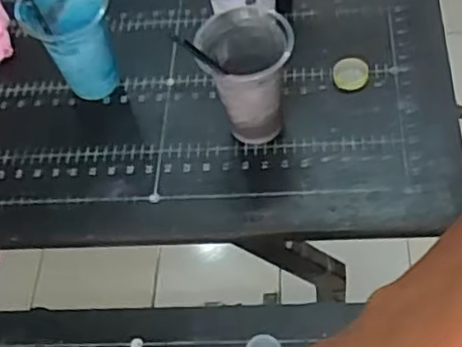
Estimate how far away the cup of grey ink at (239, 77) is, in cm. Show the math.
Opposite edges: (246, 6), (246, 144)
Actual size: about 13.6 cm
Apparent size = 144 - 6 = 138 px
Focal length: about 660 px
Distance = focal length * actual size / apparent size = 660 * 13.6 / 138 = 65.0 cm
